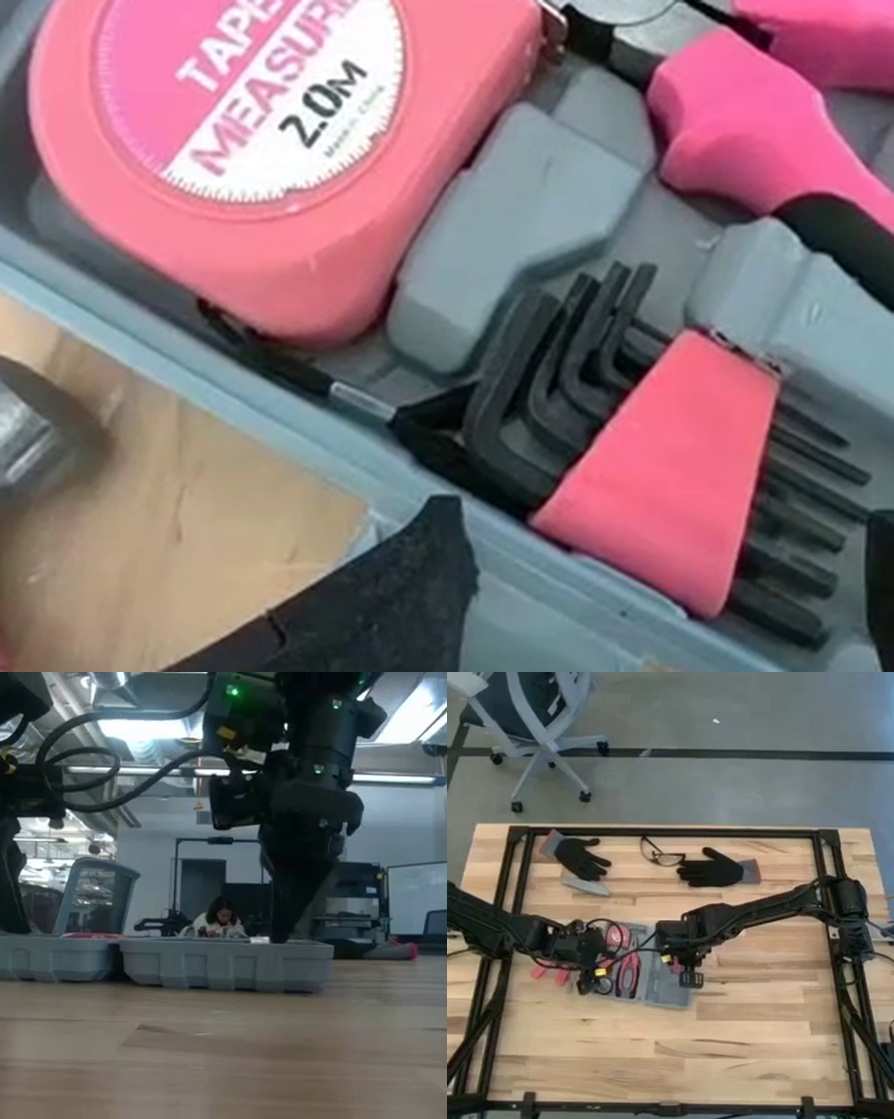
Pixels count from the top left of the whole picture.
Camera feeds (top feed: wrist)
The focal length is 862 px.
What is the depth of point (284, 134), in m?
0.107
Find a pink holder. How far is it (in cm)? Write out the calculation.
Pixel: (638, 439)
Edges: (623, 570), (737, 354)
Apparent span = √((737 - 623)² + (570 - 354)²) = 244 px
Actual span ≈ 3.3 cm
Depth = focal length · actual span / apparent span = 862 · 3.3 / 244 = 11.7 cm
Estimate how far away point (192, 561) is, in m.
0.131
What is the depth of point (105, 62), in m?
0.105
